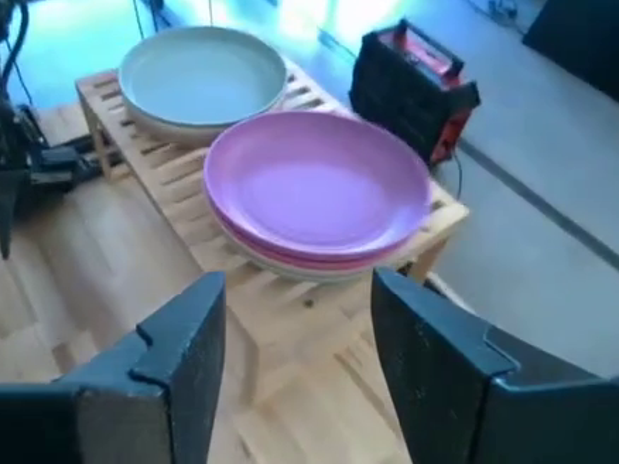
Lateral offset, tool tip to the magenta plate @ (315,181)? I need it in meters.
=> Right: 0.042 meters.
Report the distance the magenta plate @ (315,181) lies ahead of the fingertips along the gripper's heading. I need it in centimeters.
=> 30.5 centimeters.
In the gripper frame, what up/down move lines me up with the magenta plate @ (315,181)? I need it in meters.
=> Down: 0.067 meters.
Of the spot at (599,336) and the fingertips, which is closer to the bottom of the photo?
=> The spot at (599,336).
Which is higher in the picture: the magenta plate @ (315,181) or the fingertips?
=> The magenta plate @ (315,181).
